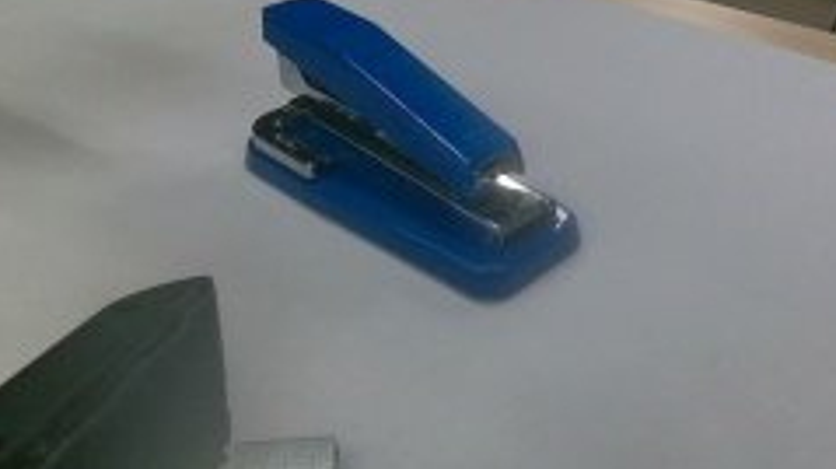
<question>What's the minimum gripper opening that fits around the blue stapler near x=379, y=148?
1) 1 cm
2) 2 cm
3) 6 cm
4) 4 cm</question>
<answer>3</answer>
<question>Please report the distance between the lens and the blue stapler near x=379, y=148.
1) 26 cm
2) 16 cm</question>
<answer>1</answer>
